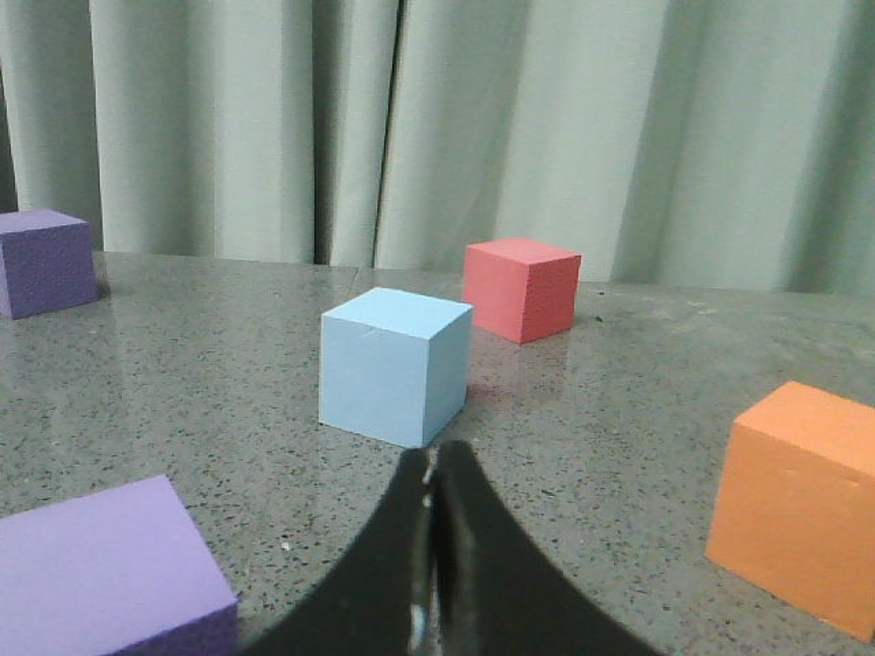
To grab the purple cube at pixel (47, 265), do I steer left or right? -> left
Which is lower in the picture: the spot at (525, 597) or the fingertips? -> the spot at (525, 597)
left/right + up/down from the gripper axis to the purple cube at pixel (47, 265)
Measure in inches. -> 10.7 inches left; 2.5 inches down
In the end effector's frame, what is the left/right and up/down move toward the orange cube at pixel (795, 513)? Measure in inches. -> 5.0 inches right; 3.2 inches down
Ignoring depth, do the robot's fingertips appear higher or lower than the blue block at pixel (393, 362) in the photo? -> lower
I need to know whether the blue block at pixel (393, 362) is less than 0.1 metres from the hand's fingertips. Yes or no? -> no
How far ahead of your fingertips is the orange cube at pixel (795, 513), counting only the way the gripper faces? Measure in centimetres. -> 10.6 centimetres
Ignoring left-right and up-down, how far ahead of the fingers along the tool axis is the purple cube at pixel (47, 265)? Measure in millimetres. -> 351 millimetres
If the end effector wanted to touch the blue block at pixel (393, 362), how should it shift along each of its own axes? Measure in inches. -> 0.9 inches left; 2.6 inches down; 7.8 inches forward
